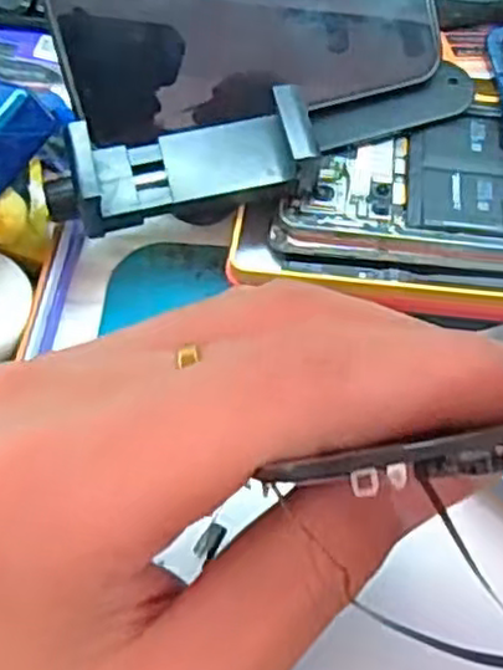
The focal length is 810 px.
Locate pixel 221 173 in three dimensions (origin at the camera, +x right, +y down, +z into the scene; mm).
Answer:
(-11, -59, 293)

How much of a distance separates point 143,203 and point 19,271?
55 millimetres

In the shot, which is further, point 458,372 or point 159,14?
point 159,14

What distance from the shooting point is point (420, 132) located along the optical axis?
1.054 ft

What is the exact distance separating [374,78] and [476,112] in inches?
1.80

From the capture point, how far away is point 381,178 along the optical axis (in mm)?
311

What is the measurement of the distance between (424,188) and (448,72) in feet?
0.195

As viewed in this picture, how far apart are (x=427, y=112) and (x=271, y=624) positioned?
9.48 inches

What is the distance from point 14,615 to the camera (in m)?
0.126

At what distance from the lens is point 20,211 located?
0.276 metres

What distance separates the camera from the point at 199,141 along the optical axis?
0.292 m

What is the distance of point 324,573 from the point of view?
141 millimetres

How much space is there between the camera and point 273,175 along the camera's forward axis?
294 mm

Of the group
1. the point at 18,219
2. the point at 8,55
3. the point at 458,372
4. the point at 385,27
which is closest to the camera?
the point at 458,372

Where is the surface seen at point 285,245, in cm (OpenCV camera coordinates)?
(1.3, -3.4, 30.2)

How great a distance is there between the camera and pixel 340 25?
30.6cm

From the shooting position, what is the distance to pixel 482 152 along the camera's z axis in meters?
0.315

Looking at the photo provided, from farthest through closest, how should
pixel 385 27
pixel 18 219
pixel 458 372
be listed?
pixel 385 27
pixel 18 219
pixel 458 372

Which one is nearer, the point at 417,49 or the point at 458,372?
the point at 458,372

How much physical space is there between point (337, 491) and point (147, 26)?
20.9cm

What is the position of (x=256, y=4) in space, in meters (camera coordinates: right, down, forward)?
(0.002, -0.125, 0.297)

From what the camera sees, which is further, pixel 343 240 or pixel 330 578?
pixel 343 240
